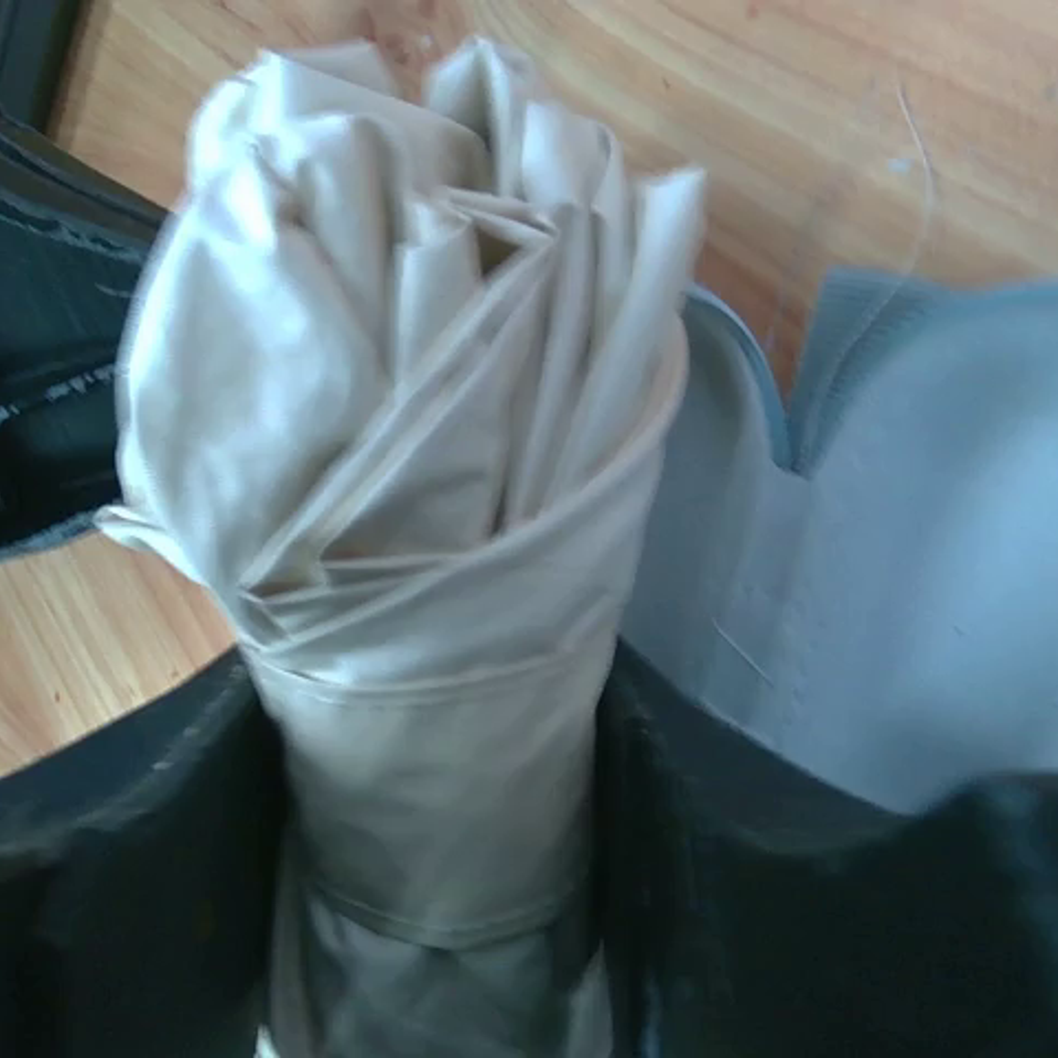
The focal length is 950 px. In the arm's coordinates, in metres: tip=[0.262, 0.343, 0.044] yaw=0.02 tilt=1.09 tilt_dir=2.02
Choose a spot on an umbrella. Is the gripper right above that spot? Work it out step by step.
Umbrella: at (404, 342)
Where the gripper would land: (548, 630)
Offset right in the image ~ 0.042 m (measured in the arm's xy plane; from this camera angle, the point appears left of the landing spot)
Offset up in the image ~ 0.030 m
Image right, in the arm's axes = (cos(yaw), sin(yaw)) = (cos(0.02), sin(0.02)) = (1.000, 0.020)
Image up, in the arm's axes = (-sin(yaw), cos(yaw)) = (-0.020, 1.000)
Move = offset right * image right + offset up * image up = 0.042 * (1.000, 0.020) + 0.030 * (-0.020, 1.000) = (0.041, 0.031) m
New position = tip + move = (0.262, 0.343) + (0.041, 0.031) = (0.303, 0.374) m
Length of the move = sqrt(0.041**2 + 0.031**2) = 0.051 m
Lined up (within 0.02 m)? 0.051 >= 0.02, so no
